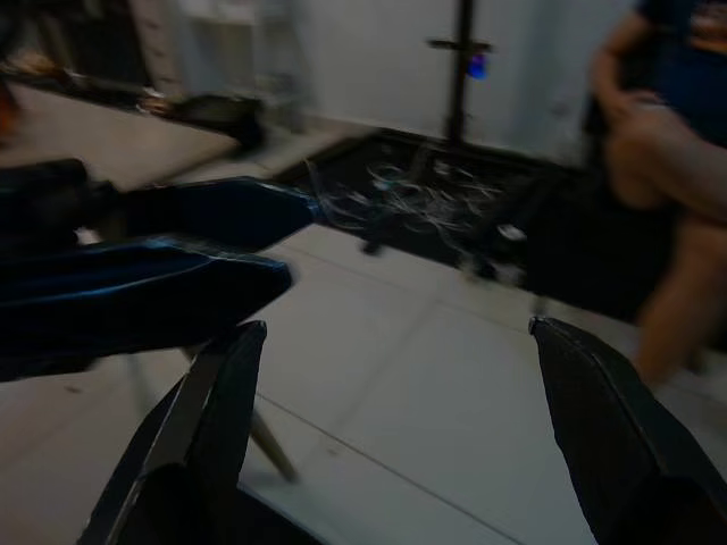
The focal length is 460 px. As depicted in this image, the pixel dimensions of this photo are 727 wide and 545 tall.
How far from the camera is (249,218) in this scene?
6.72 inches

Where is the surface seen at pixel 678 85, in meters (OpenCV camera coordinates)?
(0.656, -0.374, 0.963)

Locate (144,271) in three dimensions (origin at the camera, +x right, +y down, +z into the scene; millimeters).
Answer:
(-46, 1, 97)

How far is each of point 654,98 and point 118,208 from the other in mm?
1111

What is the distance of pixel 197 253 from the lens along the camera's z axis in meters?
0.098

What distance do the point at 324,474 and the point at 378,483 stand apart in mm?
109

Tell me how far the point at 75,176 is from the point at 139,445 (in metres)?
0.126

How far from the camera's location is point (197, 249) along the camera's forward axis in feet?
0.327

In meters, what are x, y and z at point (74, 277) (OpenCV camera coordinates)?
(-0.061, 0.003, 0.098)

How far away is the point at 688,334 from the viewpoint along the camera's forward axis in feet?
2.792

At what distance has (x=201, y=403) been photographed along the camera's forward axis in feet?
0.250

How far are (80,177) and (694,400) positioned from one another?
1232 mm

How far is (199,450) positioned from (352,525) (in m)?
0.876

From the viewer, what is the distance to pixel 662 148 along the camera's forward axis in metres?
0.814

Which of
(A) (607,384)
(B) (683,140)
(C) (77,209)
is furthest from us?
(B) (683,140)

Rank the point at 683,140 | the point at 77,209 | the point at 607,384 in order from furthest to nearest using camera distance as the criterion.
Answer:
1. the point at 683,140
2. the point at 77,209
3. the point at 607,384

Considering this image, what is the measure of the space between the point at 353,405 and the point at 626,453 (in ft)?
3.335

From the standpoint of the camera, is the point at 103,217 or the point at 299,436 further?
the point at 299,436

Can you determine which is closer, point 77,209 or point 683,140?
point 77,209

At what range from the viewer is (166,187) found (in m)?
0.168

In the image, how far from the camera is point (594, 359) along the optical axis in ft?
0.274

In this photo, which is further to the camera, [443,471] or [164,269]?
[443,471]

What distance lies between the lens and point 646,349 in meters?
0.872
